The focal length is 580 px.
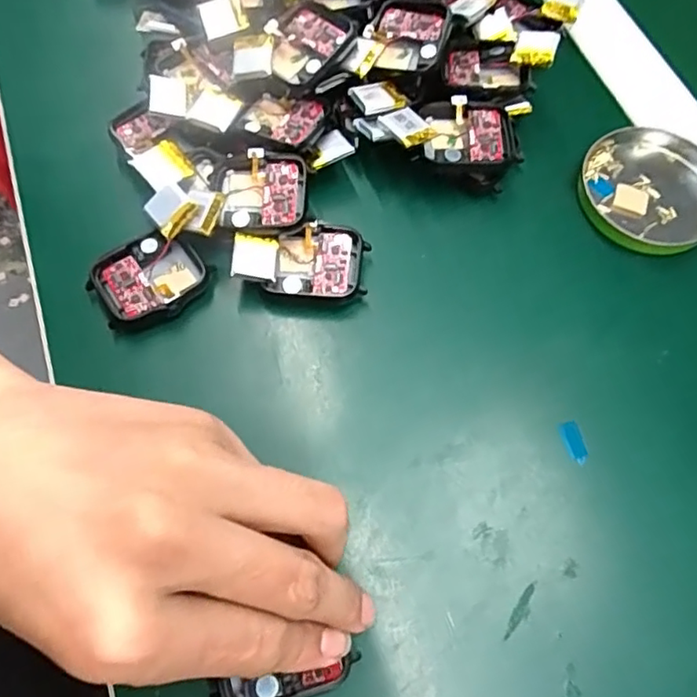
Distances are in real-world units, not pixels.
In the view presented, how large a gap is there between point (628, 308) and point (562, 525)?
0.10m

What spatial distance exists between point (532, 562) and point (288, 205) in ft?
0.57

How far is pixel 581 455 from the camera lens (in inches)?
9.05

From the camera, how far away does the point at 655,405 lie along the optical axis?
24.0cm

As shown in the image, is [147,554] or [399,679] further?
[399,679]

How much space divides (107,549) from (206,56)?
0.24 metres

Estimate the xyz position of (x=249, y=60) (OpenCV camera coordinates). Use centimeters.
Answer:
(-4.5, -13.1, 26.6)

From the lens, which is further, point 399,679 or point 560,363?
point 560,363

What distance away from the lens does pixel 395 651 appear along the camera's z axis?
0.659ft

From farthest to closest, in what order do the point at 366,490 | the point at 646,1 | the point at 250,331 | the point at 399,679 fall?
the point at 646,1
the point at 250,331
the point at 366,490
the point at 399,679

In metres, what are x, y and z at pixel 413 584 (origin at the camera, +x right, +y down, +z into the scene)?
(0.023, 0.085, 0.209)

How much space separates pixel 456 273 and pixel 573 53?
0.502 ft

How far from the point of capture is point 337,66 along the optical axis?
0.894 feet

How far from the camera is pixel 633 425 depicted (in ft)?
0.77

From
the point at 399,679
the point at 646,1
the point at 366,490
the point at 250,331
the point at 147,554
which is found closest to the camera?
the point at 147,554

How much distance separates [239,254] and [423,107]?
112 mm

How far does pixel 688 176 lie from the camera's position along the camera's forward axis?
28.3cm

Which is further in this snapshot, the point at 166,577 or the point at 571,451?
the point at 571,451

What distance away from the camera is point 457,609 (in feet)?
0.68

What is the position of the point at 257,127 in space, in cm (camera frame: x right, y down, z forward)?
(-4.1, -10.0, 26.5)

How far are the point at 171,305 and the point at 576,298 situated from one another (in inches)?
6.86

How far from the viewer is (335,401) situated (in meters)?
0.24

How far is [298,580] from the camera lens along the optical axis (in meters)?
0.16
